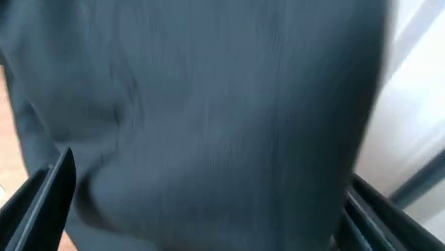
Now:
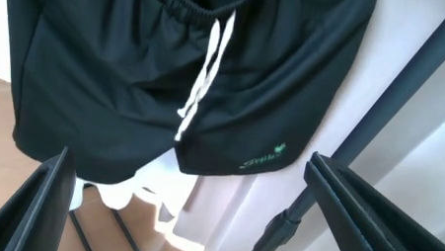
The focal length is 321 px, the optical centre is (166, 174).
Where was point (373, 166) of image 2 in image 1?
[434, 194]
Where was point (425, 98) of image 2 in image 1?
out of view
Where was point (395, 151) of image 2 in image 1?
out of view
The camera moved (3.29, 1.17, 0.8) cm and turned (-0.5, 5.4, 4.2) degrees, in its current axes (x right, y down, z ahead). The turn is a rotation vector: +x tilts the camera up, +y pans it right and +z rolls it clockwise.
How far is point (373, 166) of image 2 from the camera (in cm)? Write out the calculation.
In image 1: (434, 194)
Lens distortion: too large to triangulate
Estimated depth: about 56.0 cm
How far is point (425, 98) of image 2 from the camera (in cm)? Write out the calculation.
In image 1: out of view, so can't triangulate
Estimated depth: about 47.4 cm
